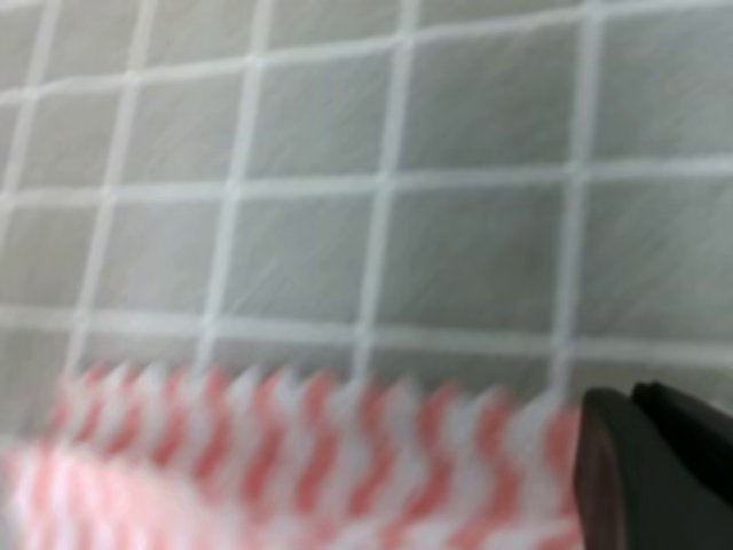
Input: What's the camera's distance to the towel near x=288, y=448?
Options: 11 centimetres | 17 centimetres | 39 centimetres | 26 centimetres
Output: 17 centimetres
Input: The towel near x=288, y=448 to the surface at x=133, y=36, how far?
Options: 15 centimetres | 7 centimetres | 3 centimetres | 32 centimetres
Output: 15 centimetres
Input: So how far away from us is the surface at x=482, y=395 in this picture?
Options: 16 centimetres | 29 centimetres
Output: 16 centimetres
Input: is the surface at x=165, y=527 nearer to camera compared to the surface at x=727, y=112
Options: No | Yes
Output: No
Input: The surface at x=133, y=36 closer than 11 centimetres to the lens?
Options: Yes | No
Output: No
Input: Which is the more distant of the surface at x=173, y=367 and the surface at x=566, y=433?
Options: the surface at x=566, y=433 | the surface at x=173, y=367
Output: the surface at x=173, y=367
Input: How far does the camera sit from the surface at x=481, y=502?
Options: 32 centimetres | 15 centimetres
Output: 15 centimetres
